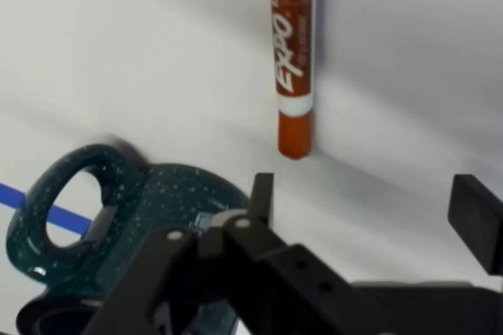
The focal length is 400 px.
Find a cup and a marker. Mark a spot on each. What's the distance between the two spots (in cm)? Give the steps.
Cup: at (179, 196), depth ~ 20.7 cm
Marker: at (294, 42), depth ~ 15.8 cm
Offset across the image ~ 8.8 cm
Depth offset = 20.7 - 15.8 = 4.9 cm
Distance = sqrt(offset across the image**2 + depth offset**2) = sqrt(8.8**2 + 4.9**2) = 10.1 cm
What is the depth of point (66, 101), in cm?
21.7
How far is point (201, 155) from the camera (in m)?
0.224
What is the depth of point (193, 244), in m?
0.114
